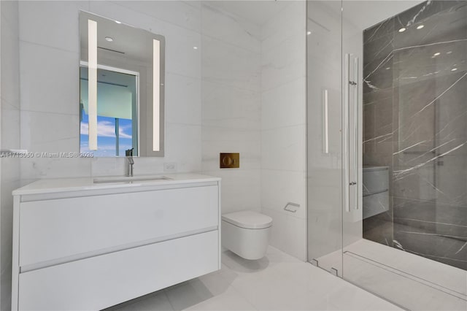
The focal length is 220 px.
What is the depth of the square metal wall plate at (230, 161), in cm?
232.0
